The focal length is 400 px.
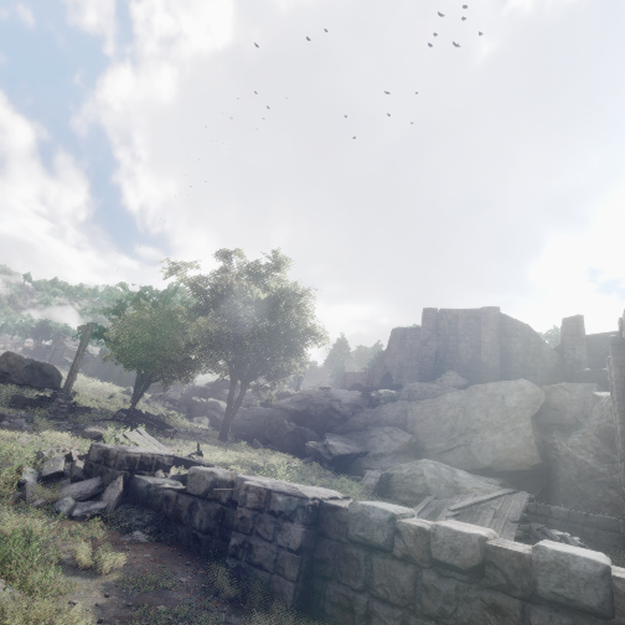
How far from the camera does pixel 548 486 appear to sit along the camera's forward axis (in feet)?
66.9

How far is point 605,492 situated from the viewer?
17.2m

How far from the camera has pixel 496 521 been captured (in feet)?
39.9

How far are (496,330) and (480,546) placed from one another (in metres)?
28.4

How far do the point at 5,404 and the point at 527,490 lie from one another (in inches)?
1061

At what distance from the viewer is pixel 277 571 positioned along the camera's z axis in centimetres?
551

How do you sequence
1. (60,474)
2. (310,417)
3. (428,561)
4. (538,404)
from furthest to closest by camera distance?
(310,417)
(538,404)
(60,474)
(428,561)

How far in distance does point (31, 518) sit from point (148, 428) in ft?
54.2

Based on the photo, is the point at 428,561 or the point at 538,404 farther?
the point at 538,404

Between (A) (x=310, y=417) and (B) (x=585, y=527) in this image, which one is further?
(A) (x=310, y=417)

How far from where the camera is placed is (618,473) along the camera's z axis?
16780 mm

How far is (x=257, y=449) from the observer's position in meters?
23.7

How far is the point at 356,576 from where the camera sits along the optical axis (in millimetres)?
5260

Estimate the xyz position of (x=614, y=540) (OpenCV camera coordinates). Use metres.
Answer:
(10.85, 8.20, 14.44)

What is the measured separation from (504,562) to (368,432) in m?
24.1

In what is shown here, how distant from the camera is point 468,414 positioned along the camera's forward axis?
80.4ft

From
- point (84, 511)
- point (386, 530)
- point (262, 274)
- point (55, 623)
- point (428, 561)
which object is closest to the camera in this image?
point (55, 623)

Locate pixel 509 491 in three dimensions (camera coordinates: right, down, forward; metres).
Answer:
(6.96, 6.36, 14.19)

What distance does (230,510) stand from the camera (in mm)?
6707

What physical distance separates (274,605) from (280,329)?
2117 centimetres

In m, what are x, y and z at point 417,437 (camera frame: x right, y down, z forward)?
(6.68, 7.98, 25.48)

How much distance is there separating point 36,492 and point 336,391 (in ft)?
95.1
